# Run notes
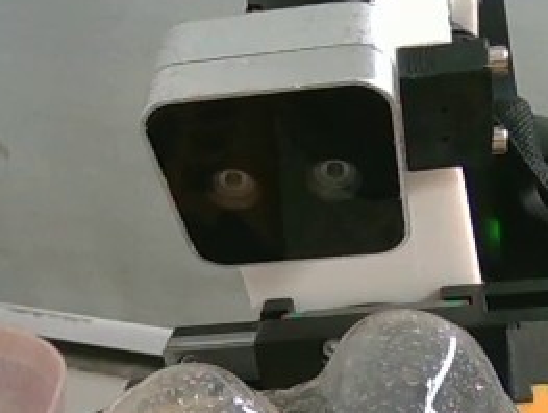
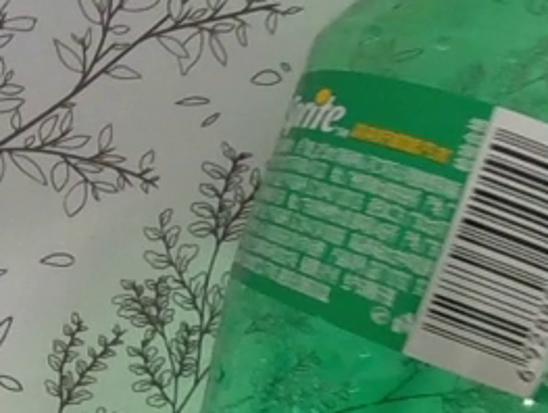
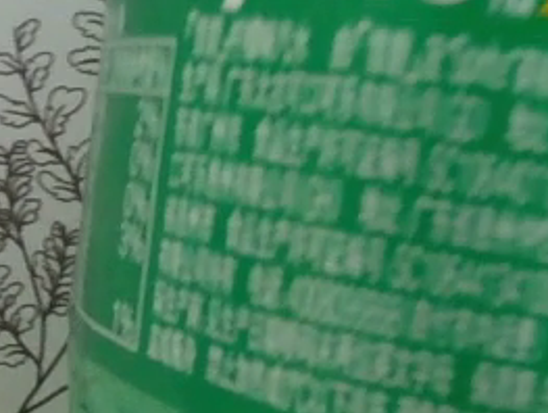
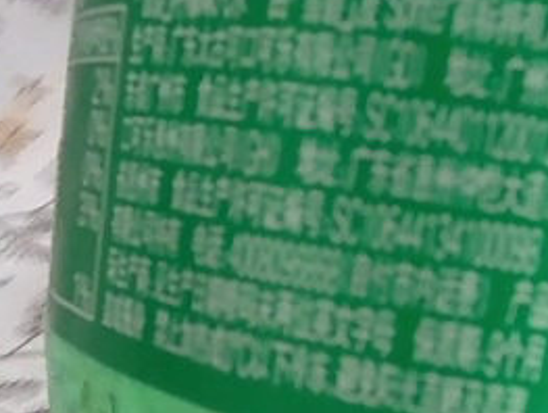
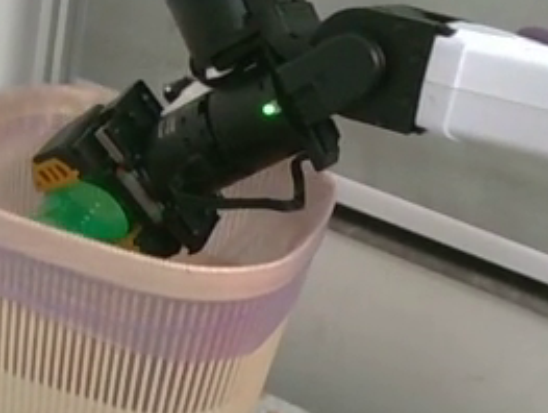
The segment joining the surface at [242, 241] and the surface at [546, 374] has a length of 46 centimetres.
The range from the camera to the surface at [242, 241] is 58 centimetres.
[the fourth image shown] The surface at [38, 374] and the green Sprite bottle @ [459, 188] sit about 21 centimetres from each other.
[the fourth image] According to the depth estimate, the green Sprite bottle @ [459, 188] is 5 centimetres from the camera.
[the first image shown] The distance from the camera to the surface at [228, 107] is 14 centimetres.
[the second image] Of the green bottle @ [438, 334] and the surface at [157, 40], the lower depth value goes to the green bottle @ [438, 334].
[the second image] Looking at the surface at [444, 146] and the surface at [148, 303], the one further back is the surface at [148, 303].
